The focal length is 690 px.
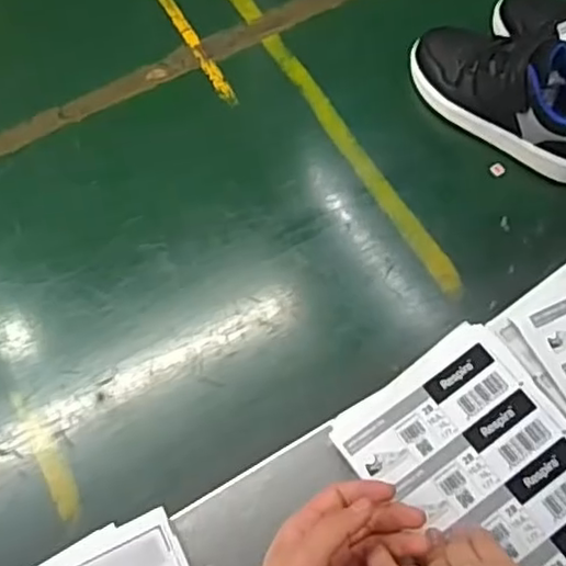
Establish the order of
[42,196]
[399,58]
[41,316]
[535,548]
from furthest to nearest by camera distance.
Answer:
[399,58] > [42,196] > [41,316] > [535,548]

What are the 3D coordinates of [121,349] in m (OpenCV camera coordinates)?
(-0.129, 0.053, 0.551)

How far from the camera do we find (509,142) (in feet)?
2.039

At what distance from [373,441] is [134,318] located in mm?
216

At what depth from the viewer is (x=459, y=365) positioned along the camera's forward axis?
19.89 inches

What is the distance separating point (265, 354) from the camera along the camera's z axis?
55.0 centimetres

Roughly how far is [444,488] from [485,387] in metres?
0.078

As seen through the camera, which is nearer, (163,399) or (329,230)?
(163,399)

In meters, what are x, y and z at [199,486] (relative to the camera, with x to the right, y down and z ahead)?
(-0.059, 0.144, 0.488)

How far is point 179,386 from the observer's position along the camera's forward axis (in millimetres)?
541

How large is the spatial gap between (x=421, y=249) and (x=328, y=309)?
0.101 meters

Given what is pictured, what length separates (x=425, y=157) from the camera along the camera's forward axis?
2.107 feet

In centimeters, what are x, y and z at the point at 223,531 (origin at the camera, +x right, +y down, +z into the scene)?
(-4.1, 17.0, 47.0)

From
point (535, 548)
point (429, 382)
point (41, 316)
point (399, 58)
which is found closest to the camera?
point (535, 548)

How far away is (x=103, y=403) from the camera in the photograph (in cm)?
53.5

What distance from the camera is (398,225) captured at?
603 mm

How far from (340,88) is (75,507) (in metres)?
0.445

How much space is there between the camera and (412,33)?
0.697 metres

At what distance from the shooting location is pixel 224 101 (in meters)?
0.658

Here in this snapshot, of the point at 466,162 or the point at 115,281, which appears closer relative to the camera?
the point at 115,281

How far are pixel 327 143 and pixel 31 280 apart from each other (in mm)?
287

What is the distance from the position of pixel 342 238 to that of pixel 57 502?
306 millimetres

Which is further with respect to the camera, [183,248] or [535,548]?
[183,248]
